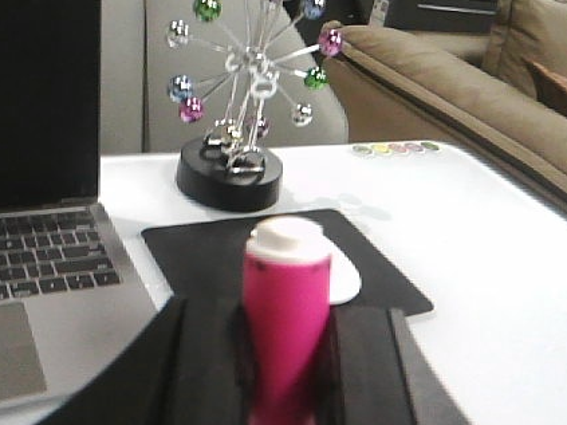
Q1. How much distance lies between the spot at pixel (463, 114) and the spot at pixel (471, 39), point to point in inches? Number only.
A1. 24.4

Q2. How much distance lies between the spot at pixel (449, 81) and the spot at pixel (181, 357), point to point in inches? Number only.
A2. 55.6

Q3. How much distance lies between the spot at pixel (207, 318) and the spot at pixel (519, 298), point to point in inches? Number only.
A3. 21.3

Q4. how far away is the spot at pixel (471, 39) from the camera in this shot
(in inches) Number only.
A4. 73.8

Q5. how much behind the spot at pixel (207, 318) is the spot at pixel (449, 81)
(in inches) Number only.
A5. 51.8

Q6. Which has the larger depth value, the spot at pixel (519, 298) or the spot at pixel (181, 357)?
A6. spot at pixel (519, 298)

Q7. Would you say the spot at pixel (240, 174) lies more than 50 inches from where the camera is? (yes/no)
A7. No.

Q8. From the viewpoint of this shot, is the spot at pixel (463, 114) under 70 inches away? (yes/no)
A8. Yes.

